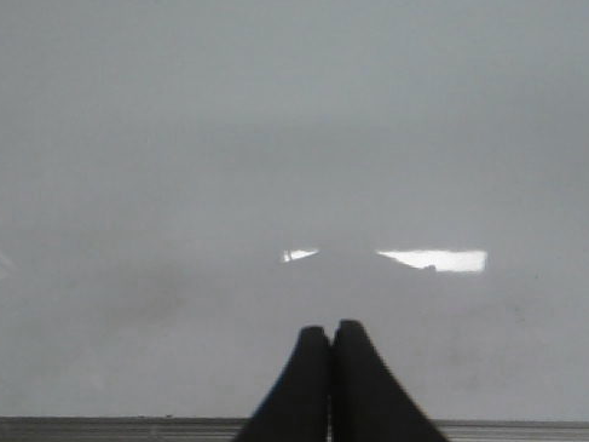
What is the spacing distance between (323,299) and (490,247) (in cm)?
8.5

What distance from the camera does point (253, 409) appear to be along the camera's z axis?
0.298 meters

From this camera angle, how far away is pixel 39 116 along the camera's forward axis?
0.979ft

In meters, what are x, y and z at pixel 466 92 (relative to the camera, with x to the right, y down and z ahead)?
(0.082, -0.061, 0.276)

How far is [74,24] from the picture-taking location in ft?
0.958

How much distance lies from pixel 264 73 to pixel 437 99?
3.30 inches

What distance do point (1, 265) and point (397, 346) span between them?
19.9 centimetres

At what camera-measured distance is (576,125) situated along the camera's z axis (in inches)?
10.69

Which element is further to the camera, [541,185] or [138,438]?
[138,438]

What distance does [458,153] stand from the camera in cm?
27.9

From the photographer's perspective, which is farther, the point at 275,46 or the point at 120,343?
the point at 120,343

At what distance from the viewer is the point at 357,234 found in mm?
287

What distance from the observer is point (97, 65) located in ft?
0.961

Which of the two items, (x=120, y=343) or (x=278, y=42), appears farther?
(x=120, y=343)

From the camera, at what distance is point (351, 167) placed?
0.285 m

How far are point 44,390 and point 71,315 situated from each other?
0.040m

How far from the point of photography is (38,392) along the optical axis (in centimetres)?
30.9

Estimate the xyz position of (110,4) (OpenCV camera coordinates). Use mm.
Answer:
(-87, -103, 289)

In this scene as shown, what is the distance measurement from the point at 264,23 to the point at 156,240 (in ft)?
0.385

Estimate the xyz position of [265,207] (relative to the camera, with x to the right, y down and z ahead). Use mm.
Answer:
(-14, -7, 291)

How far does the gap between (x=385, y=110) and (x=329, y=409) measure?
0.691 ft
